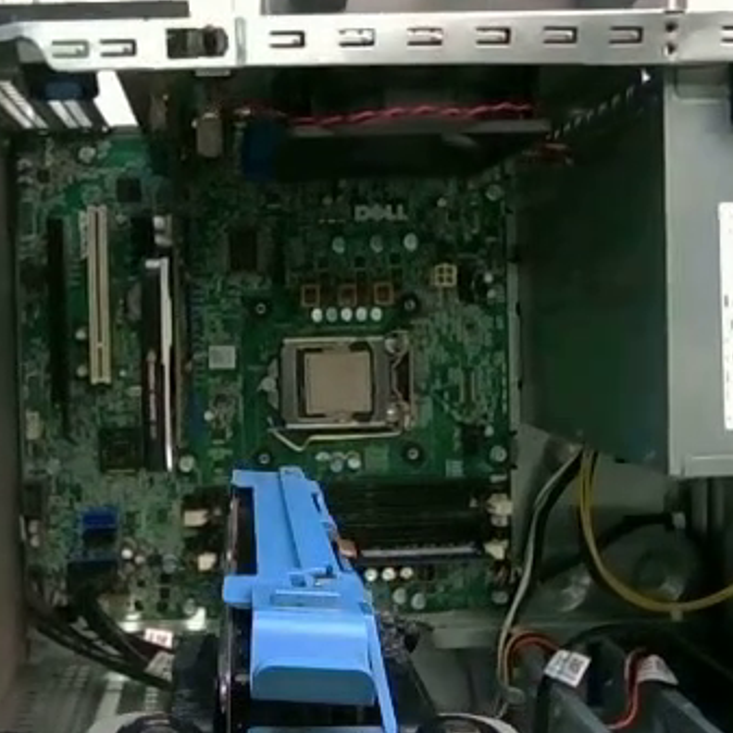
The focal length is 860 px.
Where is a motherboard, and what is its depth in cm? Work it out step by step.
Position in the image: (225, 318)
Edges: (18, 377), (510, 377)
Apparent size = 510 - 18 = 492 px
Physical size: about 24.5 cm
Depth = focal length * physical size / apparent size = 860 * 24.5 / 492 = 42.8 cm
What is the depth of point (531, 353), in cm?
42.7
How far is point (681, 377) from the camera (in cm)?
29.2
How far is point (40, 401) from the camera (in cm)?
42.6
